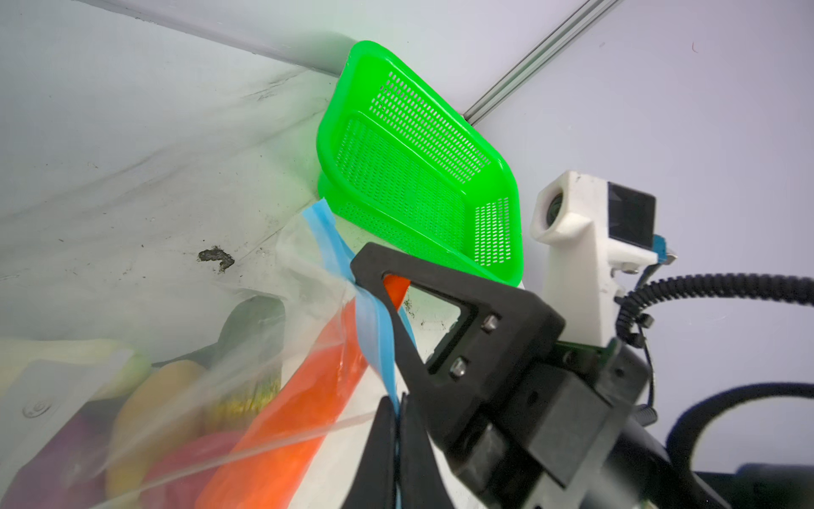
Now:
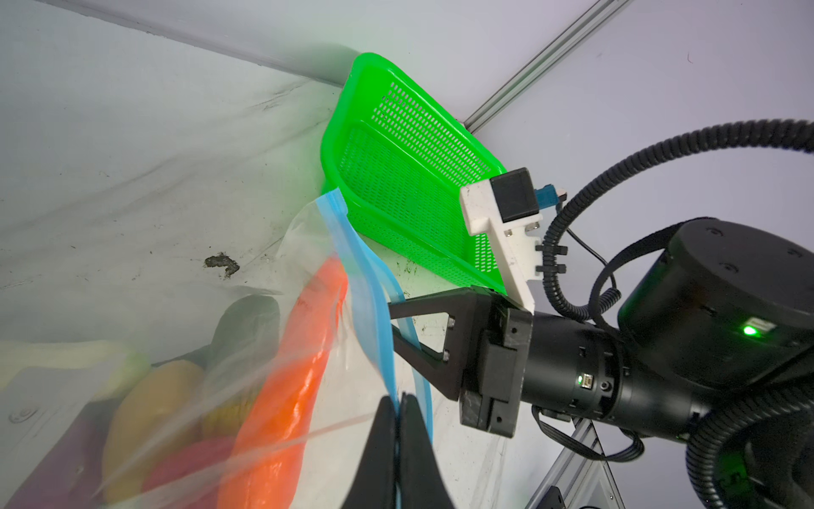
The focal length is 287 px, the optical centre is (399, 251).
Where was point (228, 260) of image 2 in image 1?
[222, 253]
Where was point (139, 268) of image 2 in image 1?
[131, 262]
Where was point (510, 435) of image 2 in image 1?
moved
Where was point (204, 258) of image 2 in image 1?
[198, 251]
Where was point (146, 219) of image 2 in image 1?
[137, 212]
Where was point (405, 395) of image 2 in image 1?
on the gripper
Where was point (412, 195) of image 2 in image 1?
[411, 188]
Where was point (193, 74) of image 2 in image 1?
[186, 62]
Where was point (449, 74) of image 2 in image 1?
[449, 64]
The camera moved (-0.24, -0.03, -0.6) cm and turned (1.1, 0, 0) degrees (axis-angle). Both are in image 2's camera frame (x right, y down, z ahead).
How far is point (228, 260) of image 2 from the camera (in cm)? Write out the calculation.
Match in image 1: (222, 253)
Lens distortion: small
With the camera's turn undone = (222, 253) rotated by (-1.1, 0, 0) degrees = (222, 259)
Parallax in x = 222 - 228 = -6 px, too small to triangulate
Estimated depth ≈ 31.1 cm
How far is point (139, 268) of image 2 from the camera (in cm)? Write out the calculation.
Match in image 1: (131, 262)
Lens distortion: small
With the camera's turn undone = (131, 262) rotated by (-1.1, 0, 0) degrees = (131, 268)
Parallax in x = 131 - 139 = -8 px, too small to triangulate
Estimated depth ≈ 26.4 cm
